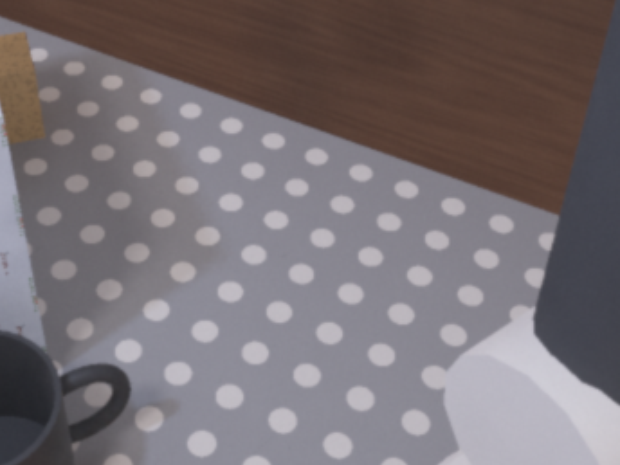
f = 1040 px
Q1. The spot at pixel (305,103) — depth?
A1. approximately 1129mm

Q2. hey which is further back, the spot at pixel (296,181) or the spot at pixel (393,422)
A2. the spot at pixel (296,181)

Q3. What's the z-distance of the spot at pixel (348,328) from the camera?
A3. approximately 639mm

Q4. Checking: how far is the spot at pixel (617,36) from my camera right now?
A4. approximately 301mm

